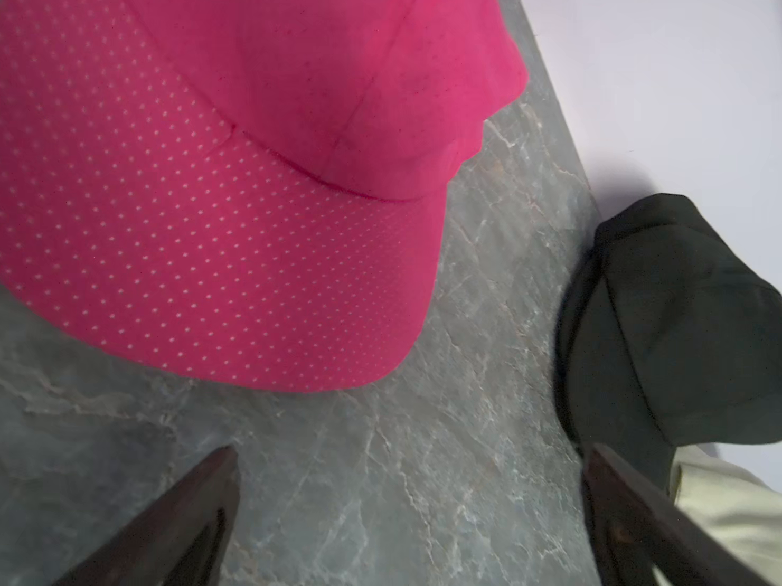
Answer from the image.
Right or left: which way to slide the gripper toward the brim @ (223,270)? Left.
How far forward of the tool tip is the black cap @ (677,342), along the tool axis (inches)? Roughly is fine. 6 in.
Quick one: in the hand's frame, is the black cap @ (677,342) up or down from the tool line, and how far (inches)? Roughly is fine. Down 3 in.
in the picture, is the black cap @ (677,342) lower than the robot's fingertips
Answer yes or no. No.
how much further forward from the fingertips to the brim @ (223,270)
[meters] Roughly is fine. 0.04 m.
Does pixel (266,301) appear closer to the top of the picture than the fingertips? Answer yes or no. Yes.
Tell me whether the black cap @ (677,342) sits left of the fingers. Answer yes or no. No.
